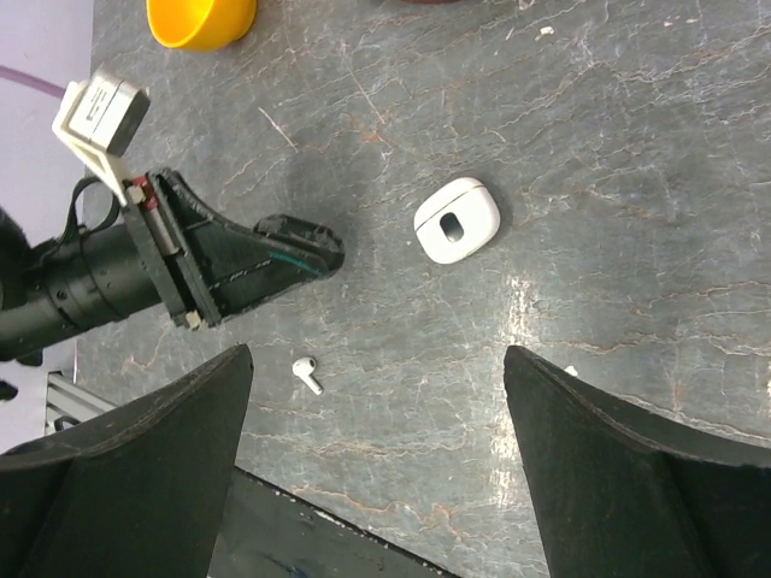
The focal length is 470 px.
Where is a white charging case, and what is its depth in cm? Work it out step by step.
Pixel: (459, 217)
Edge pixels: (421, 244), (491, 198)
Size in pixels = √((491 − 421)² + (244 − 198)²) = 84 px
Real size ≈ 5.1 cm
Depth = focal length × real size / size in pixels = 470 × 5.1 / 84 = 28.5 cm
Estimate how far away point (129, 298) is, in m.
0.285
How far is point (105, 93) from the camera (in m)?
0.263
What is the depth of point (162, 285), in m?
0.277
